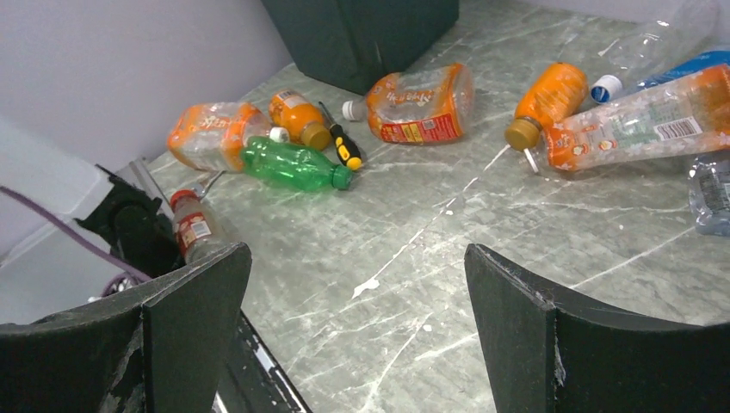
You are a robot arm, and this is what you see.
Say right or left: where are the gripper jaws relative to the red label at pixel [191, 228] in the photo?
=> Right.
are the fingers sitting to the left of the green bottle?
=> Nope.
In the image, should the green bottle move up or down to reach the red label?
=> Down.
